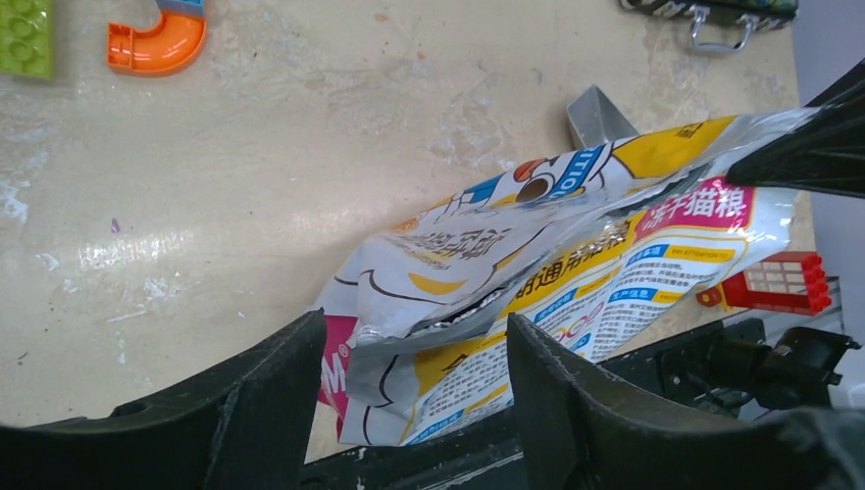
### Cutting the print down the middle and keeping only the right piece, would you still have most of the orange toy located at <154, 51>?
no

### If a marble started at the green brick located at <31, 38> and rolled straight toward the left edge of the photo, would it cross the photo's centre line?
no

